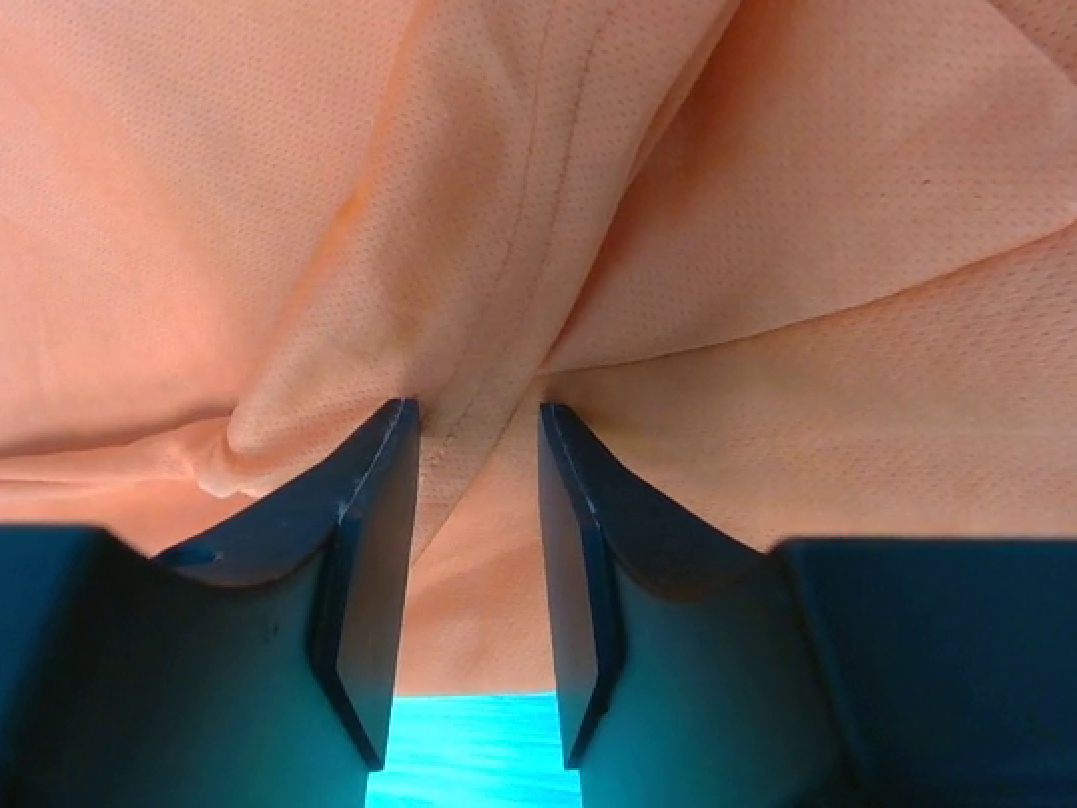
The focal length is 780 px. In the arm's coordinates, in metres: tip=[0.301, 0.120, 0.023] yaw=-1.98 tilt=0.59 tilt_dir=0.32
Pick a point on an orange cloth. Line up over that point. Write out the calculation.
Orange cloth: pixel (445, 150)
Spot straight below the gripper: (481, 413)
Gap right in the picture ≈ -0.002 m
Gap up in the picture ≈ 0.053 m
Picture right, in the arm's axes = (cos(yaw), sin(yaw)) = (cos(-1.98), sin(-1.98)) = (-0.398, -0.917)
Picture up, in the arm's axes = (-sin(yaw), cos(yaw)) = (0.917, -0.398)
Move = gap right · picture right + gap up · picture up = -0.002 · (-0.398, -0.917) + 0.053 · (0.917, -0.398) = (0.049, -0.019) m
New position = tip + move = (0.301, 0.120) + (0.049, -0.019) = (0.350, 0.101) m
Distance to move = √(0.049² + (-0.019)²) = 0.053 m
Lined up already (within 0.02 m)? 0.053 ≥ 0.02, so no
